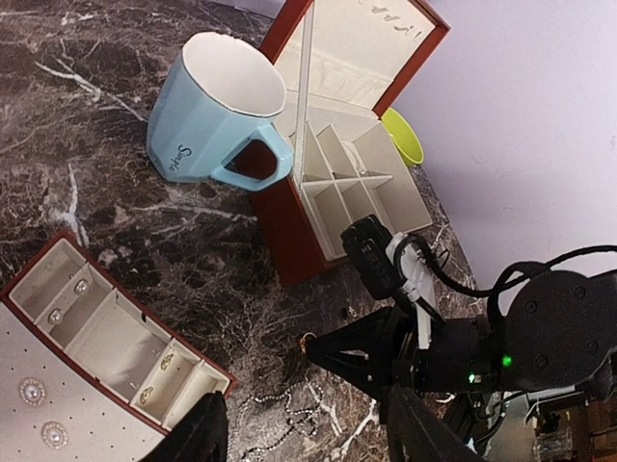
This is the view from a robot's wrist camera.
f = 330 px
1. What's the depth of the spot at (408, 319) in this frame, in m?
0.217m.
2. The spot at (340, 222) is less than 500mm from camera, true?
Yes.
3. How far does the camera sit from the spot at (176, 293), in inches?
9.2in.
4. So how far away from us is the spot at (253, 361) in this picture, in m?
0.251m.
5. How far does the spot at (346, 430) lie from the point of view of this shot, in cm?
27.6cm.
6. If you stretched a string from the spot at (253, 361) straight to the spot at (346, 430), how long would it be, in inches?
4.8in.
